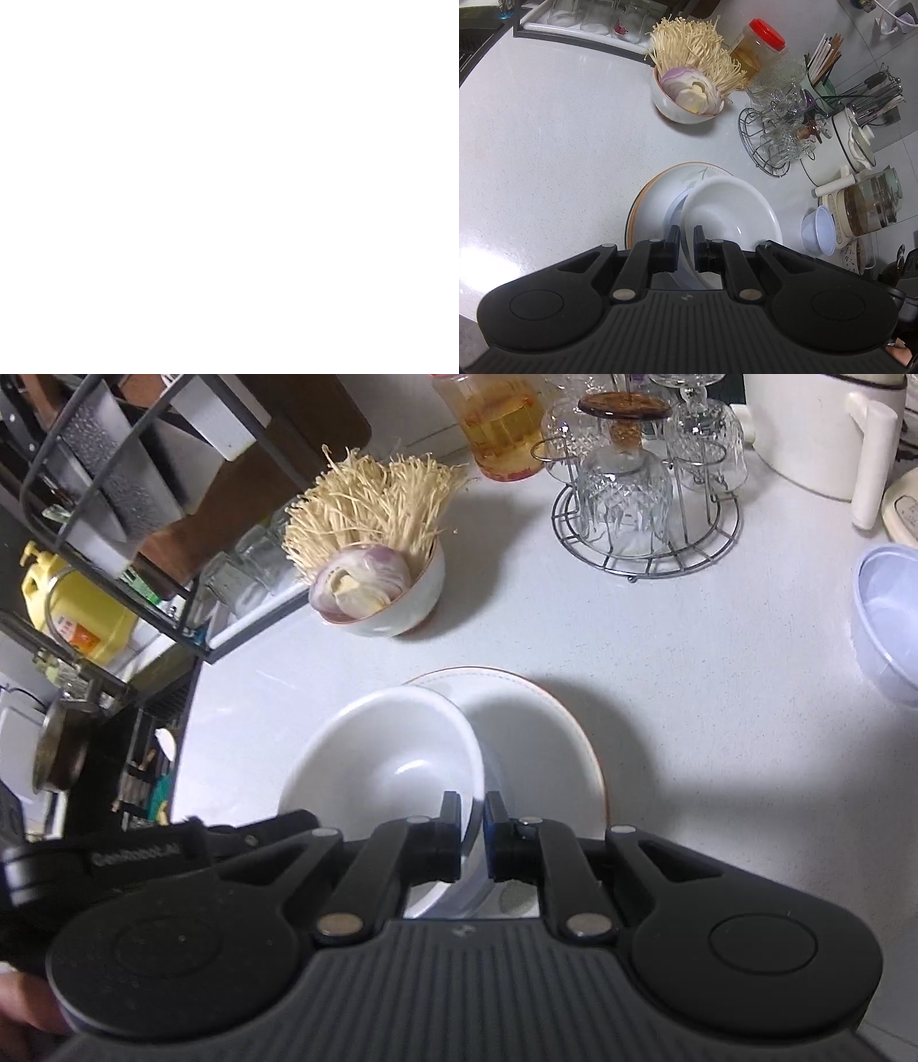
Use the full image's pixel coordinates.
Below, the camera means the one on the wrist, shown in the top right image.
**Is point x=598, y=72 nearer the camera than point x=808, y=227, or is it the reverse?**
That's point x=598, y=72.

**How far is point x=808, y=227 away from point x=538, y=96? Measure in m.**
Estimated: 0.541 metres.

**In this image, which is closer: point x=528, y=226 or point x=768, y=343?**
Point x=768, y=343 is closer.

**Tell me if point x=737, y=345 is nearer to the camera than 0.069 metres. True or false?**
true

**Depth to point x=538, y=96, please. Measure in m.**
0.225 metres from the camera.

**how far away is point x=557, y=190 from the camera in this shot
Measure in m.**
The depth is 0.208 metres.

